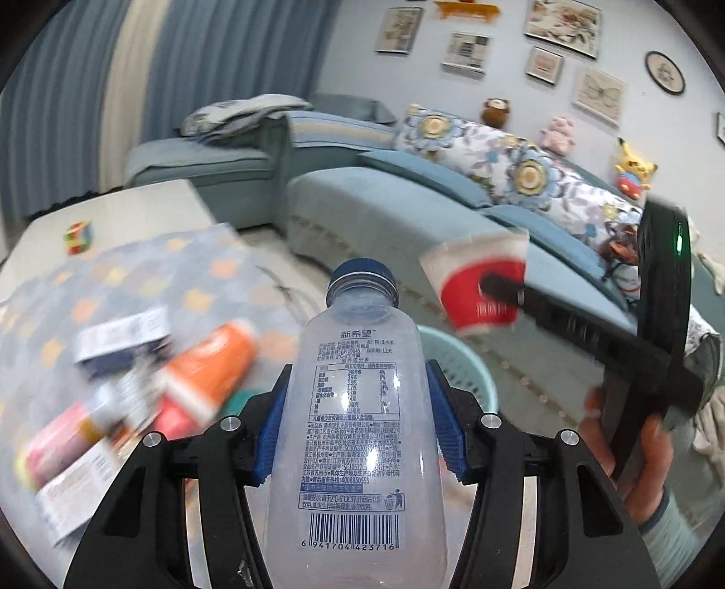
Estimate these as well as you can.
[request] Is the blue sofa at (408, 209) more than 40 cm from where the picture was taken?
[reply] yes
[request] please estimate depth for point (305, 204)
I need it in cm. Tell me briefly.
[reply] The depth is 111.4 cm.
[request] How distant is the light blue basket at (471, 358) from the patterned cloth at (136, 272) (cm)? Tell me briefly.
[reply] About 63.9 cm.
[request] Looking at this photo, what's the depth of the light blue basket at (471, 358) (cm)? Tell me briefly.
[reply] Roughly 50.3 cm from the viewpoint.
